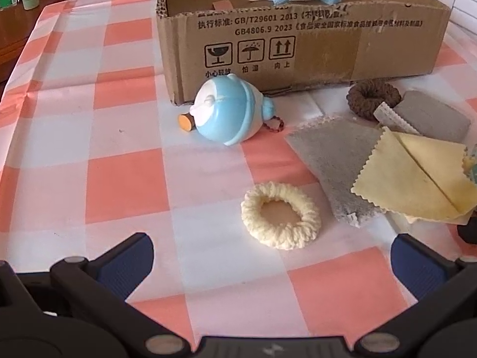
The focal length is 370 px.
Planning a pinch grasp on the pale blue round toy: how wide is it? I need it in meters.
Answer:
0.047m
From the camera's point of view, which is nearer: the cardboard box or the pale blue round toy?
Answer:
The pale blue round toy
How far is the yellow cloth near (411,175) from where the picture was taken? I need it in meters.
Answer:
0.213m
